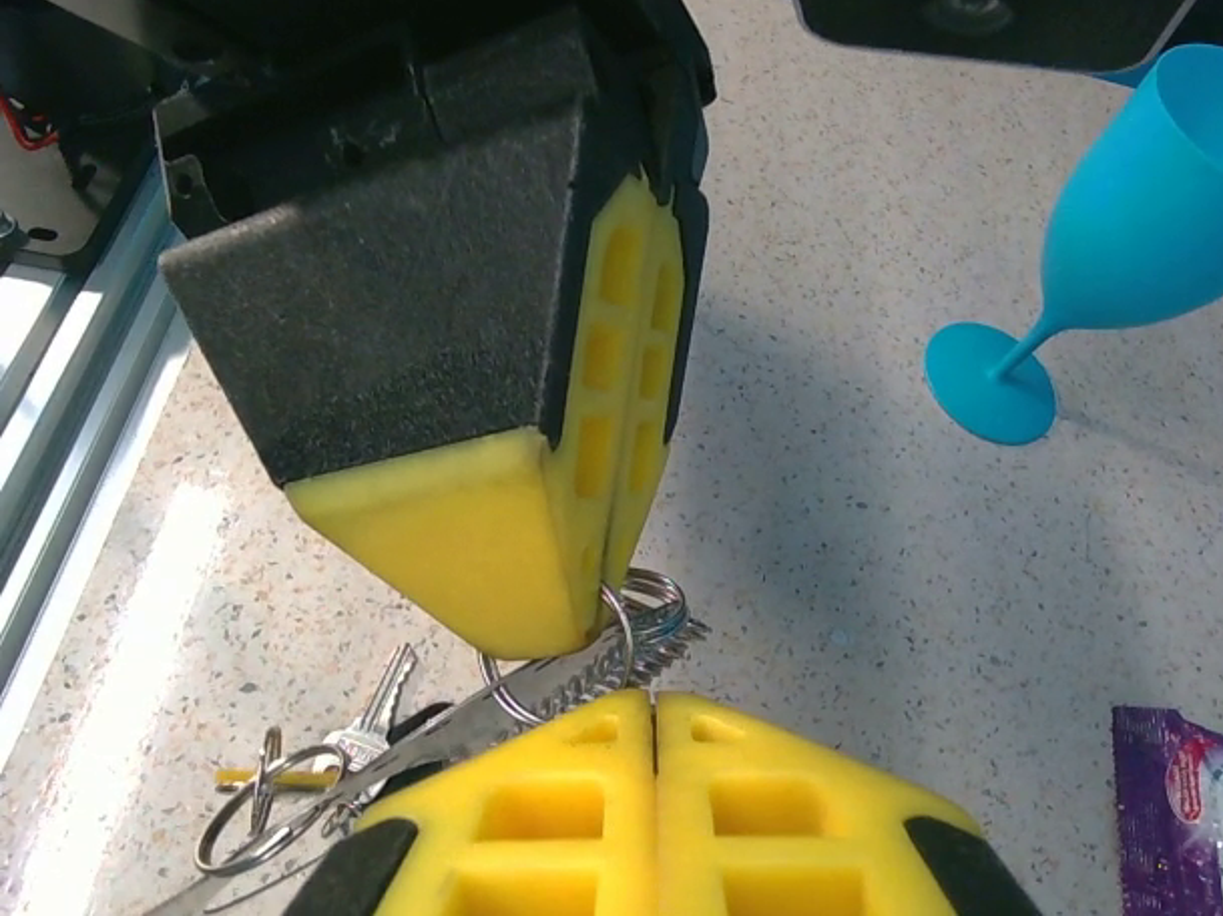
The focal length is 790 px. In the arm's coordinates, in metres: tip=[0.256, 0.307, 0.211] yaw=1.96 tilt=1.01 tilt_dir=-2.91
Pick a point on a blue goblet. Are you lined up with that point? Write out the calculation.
Blue goblet: at (1125, 213)
Where the gripper would land, going straight down: (509, 840)
Gap right in the picture ≈ 0.191 m
Gap up in the picture ≈ 0.196 m
Picture right, in the arm's axes = (cos(yaw), sin(yaw)) = (cos(1.96), sin(1.96)) = (-0.379, 0.925)
Picture up, in the arm's axes = (-sin(yaw), cos(yaw)) = (-0.925, -0.379)
Move = gap right × picture right + gap up × picture up = 0.191 × (-0.379, 0.925) + 0.196 × (-0.925, -0.379) = (-0.254, 0.102) m
Target = tip + move = (0.256, 0.307) + (-0.254, 0.102) = (0.002, 0.409) m
Length of the move = √((-0.254)² + 0.102²) = 0.274 m
Lined up (within 0.02 m)? 0.274 ≥ 0.02, so no
